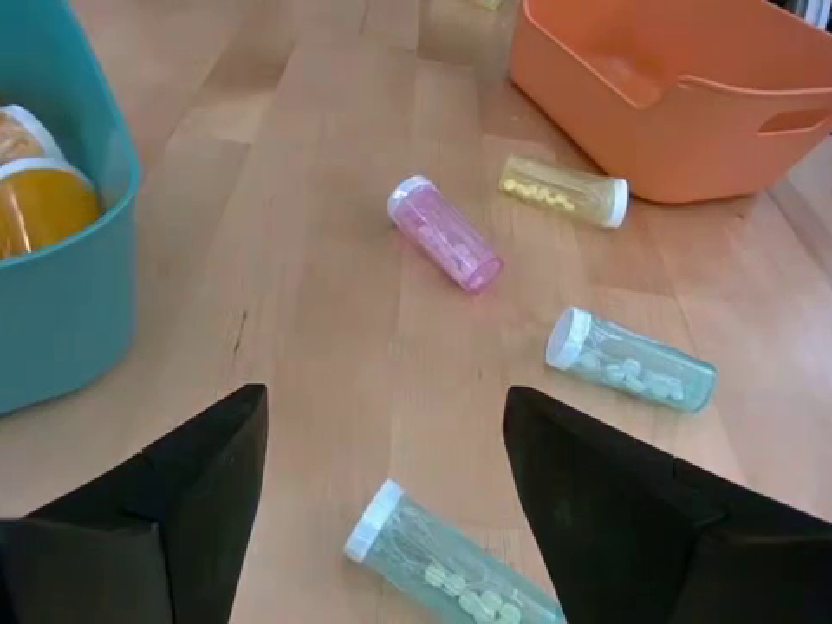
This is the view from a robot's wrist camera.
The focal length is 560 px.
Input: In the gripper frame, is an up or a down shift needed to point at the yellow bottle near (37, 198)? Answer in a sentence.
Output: It's up in the gripper's frame.
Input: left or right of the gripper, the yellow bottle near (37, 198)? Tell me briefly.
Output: Going by the photo, left.
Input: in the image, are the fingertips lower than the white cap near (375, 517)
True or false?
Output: False.
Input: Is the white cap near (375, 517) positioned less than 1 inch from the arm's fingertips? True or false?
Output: false
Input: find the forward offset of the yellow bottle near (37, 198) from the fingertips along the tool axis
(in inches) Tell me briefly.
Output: Roughly 5.2 inches.
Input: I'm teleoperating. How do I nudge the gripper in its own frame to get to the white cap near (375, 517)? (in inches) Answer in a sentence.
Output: It's 0.1 inches to the right, 2.5 inches down and 1.9 inches forward.
